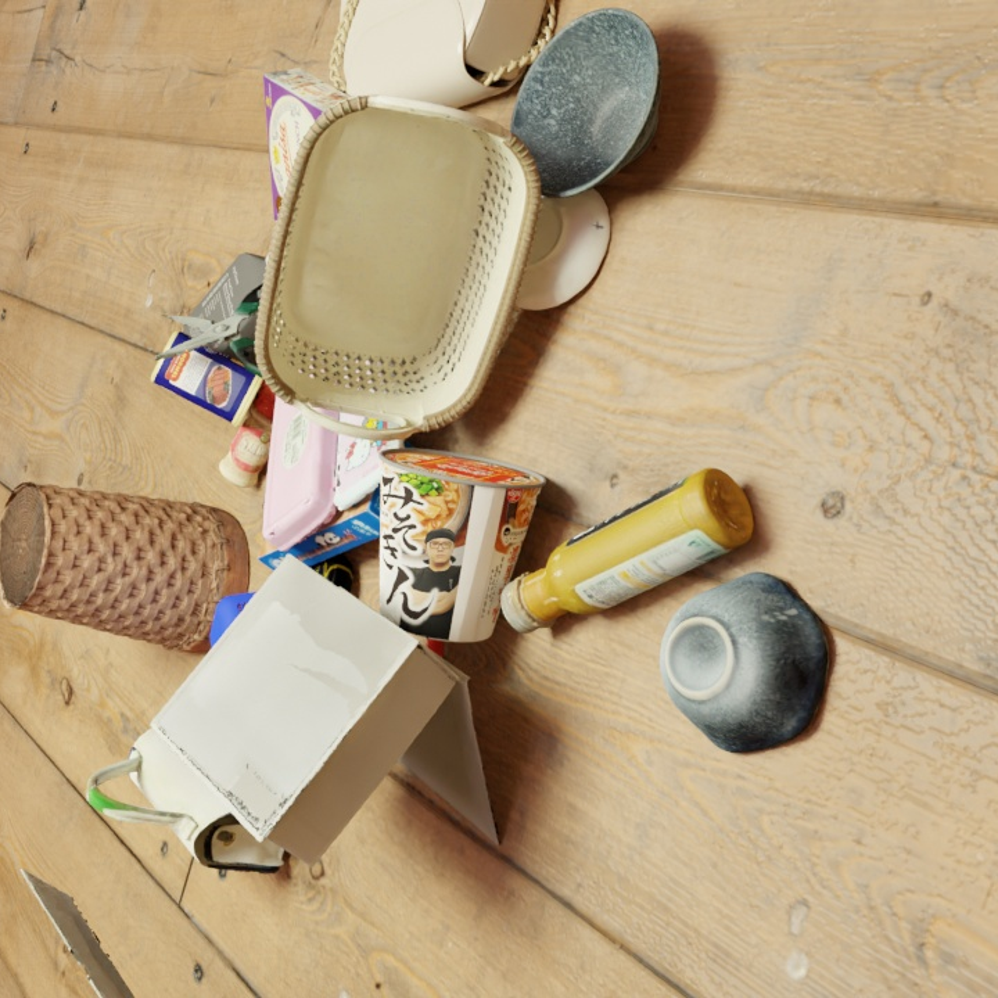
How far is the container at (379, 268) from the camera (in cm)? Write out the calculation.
Endpoints: (432, 104), (355, 435)
Actual size: about 25.6 cm
Size in the image = sqrt((432 - 355)^2 + (435 - 104)^2) = 340 px
Focal length: about 1270 px
Distance from the camera = focal length * actual size / size in the image = 1270 * 25.6 / 340 = 95.6 cm
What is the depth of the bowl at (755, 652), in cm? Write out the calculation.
Endpoints: (745, 574), (745, 753)
Actual size: about 10.8 cm
Size in the image = 753 - 574 = 179 px
Distance from the camera = focal length * actual size / size in the image = 1270 * 10.8 / 179 = 76.6 cm
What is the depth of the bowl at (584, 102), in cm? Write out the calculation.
Endpoints: (584, 14), (584, 192)
Actual size: about 12.9 cm
Size in the image = 192 - 14 = 178 px
Distance from the camera = focal length * actual size / size in the image = 1270 * 12.9 / 178 = 92.0 cm
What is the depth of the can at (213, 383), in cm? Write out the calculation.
Endpoints: (158, 360), (249, 406)
Actual size: about 9.8 cm
Size in the image = sqrt((249 - 158)^2 + (406 - 360)^2) = 102 px
Distance from the camera = focal length * actual size / size in the image = 1270 * 9.8 / 102 = 122.0 cm
